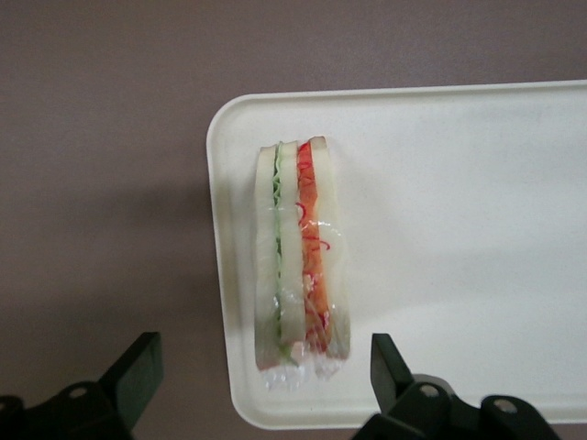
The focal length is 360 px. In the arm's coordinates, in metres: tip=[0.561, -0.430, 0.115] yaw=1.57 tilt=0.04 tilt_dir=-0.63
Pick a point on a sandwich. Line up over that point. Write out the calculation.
Sandwich: pixel (299, 257)
Spot straight below the gripper: (272, 322)
Gap right in the picture ≈ 0.014 m
Gap up in the picture ≈ 0.027 m
Picture right, in the arm's axes = (cos(yaw), sin(yaw)) = (cos(1.57), sin(1.57)) = (0.001, 1.000)
Picture up, in the arm's axes = (-sin(yaw), cos(yaw)) = (-1.000, 0.001)
Move = gap right × picture right + gap up × picture up = 0.014 × (0.001, 1.000) + 0.027 × (-1.000, 0.001) = (-0.027, 0.014) m
New position = tip + move = (0.561, -0.430) + (-0.027, 0.014) = (0.534, -0.416) m
Distance to move = √((-0.027)² + 0.014²) = 0.030 m
Lined up before moving (within 0.02 m)? 0.030 ≥ 0.02, so no
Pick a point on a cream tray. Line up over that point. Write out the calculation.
Cream tray: pixel (459, 229)
Spot straight below the gripper: (272, 322)
Gap right in the picture ≈ 0.132 m
Gap up in the picture ≈ 0.026 m
Picture right, in the arm's axes = (cos(yaw), sin(yaw)) = (cos(1.57), sin(1.57)) = (0.001, 1.000)
Picture up, in the arm's axes = (-sin(yaw), cos(yaw)) = (-1.000, 0.001)
Move = gap right × picture right + gap up × picture up = 0.132 × (0.001, 1.000) + 0.026 × (-1.000, 0.001) = (-0.026, 0.132) m
New position = tip + move = (0.561, -0.430) + (-0.026, 0.132) = (0.535, -0.298) m
Distance to move = √((-0.026)² + 0.132²) = 0.135 m
Lined up before moving (within 0.02 m)? 0.135 ≥ 0.02, so no
